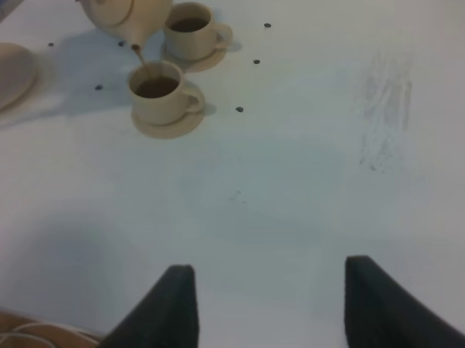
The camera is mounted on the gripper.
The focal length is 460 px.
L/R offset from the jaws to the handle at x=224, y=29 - left by 0.027 m
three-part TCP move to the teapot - left by 0.098 m, up by 0.047 m, forward by 0.302 m
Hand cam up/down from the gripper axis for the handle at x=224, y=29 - up
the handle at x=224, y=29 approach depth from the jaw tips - 0.440 m
